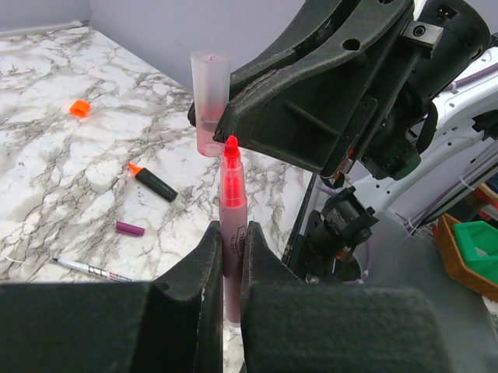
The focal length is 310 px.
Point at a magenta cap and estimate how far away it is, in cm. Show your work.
Location: (125, 228)
Endpoints: (116, 225), (143, 233)
Apparent size = √((143 - 116)² + (233 - 225)²) = 28 px
Real size ≈ 4.0 cm
Depth = focal length · real size / apparent size = 310 · 4.0 / 28 = 44.3 cm
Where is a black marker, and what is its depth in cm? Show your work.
Location: (142, 174)
Endpoints: (128, 164), (174, 198)
Apparent size = √((174 - 128)² + (198 - 164)²) = 57 px
Real size ≈ 10.0 cm
Depth = focal length · real size / apparent size = 310 · 10.0 / 57 = 54.4 cm
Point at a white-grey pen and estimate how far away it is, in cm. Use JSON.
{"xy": [80, 267], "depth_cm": 37.6}
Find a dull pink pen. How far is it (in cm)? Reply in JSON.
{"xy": [232, 193], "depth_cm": 11.0}
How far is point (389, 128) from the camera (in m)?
0.257
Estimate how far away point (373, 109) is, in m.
0.165
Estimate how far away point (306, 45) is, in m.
0.152
